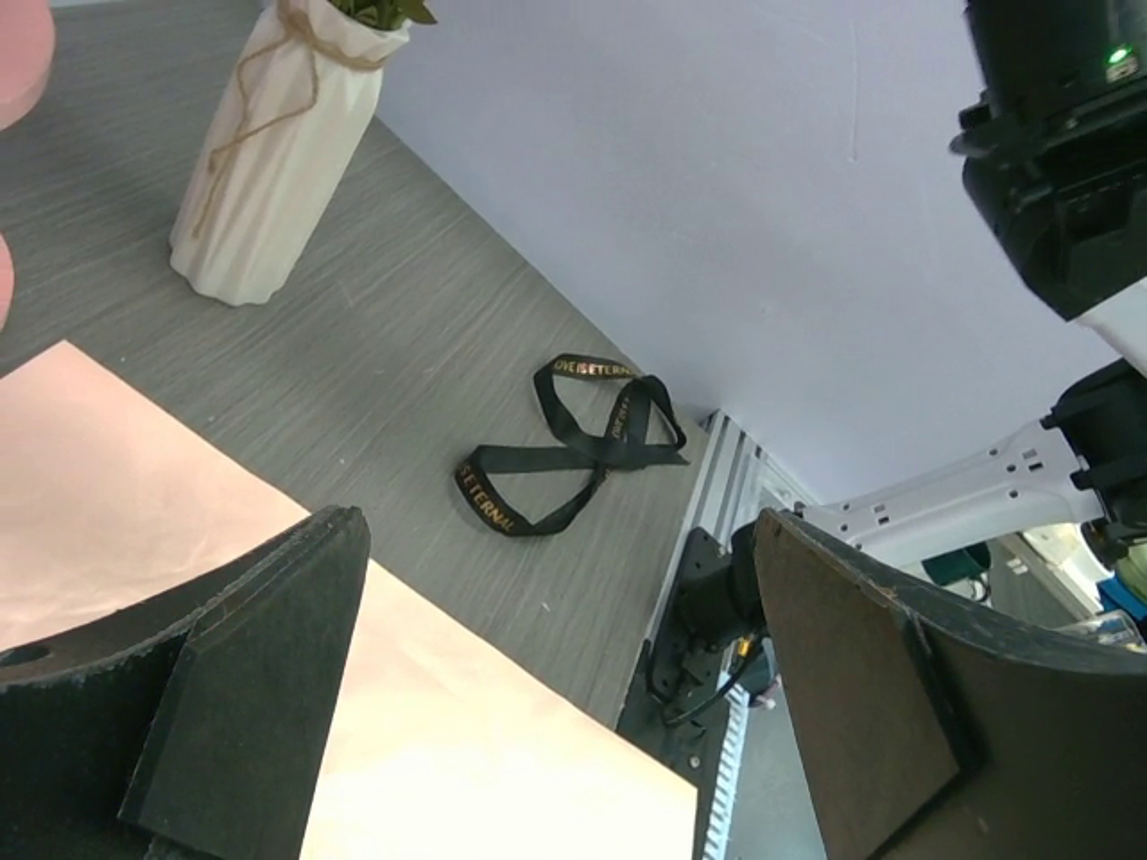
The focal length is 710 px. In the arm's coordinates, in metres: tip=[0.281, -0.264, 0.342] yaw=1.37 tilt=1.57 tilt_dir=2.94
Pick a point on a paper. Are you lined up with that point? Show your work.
Paper: at (459, 760)
Where the gripper would land if it went straight down: (189, 804)
Gap right in the picture ~ 0.152 m
Gap up in the picture ~ 0.044 m
Picture right, in the arm's axes = (cos(yaw), sin(yaw)) = (cos(1.37), sin(1.37)) = (0.199, 0.980)
Picture up, in the arm's axes = (-sin(yaw), cos(yaw)) = (-0.980, 0.199)
Move = gap right * picture right + gap up * picture up = 0.152 * (0.199, 0.980) + 0.044 * (-0.980, 0.199) = (-0.013, 0.158) m
Target = tip + move = (0.281, -0.264) + (-0.013, 0.158) = (0.268, -0.106) m
Length of the move = sqrt((-0.013)**2 + 0.158**2) = 0.159 m
Lined up (within 0.02 m)? 0.159 >= 0.02, so no
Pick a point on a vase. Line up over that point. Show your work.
Vase: at (300, 97)
Where the gripper would land if it went straight down: (189, 804)
Gap right in the picture ~ -0.087 m (as if seen from straight overhead; perspective puts the point's pixel right of the landing spot)
Gap up in the picture ~ 0.319 m
Picture right, in the arm's axes = (cos(yaw), sin(yaw)) = (cos(1.37), sin(1.37)) = (0.199, 0.980)
Picture up, in the arm's axes = (-sin(yaw), cos(yaw)) = (-0.980, 0.199)
Move = gap right * picture right + gap up * picture up = -0.087 * (0.199, 0.980) + 0.319 * (-0.980, 0.199) = (-0.330, -0.022) m
Target = tip + move = (0.281, -0.264) + (-0.330, -0.022) = (-0.049, -0.286) m
Length of the move = sqrt((-0.330)**2 + (-0.022)**2) = 0.331 m
Lined up already (within 0.02 m)? 0.331 >= 0.02, so no
